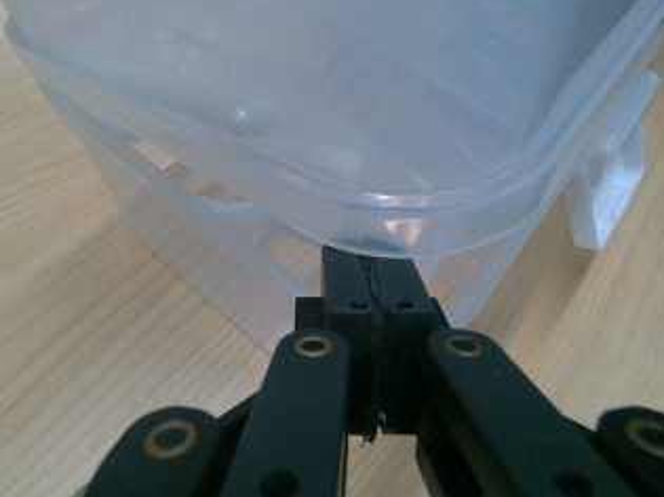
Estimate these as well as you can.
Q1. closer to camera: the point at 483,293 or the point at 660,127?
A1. The point at 483,293 is closer to the camera.

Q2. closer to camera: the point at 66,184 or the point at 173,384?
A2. The point at 173,384 is closer to the camera.

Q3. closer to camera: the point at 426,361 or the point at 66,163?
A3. The point at 426,361 is closer to the camera.

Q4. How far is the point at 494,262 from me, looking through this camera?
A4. About 10.3 inches from the camera.

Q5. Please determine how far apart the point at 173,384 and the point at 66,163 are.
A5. It's about 6.1 inches.

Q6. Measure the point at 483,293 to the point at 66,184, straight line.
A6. Roughly 9.6 inches.

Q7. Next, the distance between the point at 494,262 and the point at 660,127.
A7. Looks like 7.7 inches.

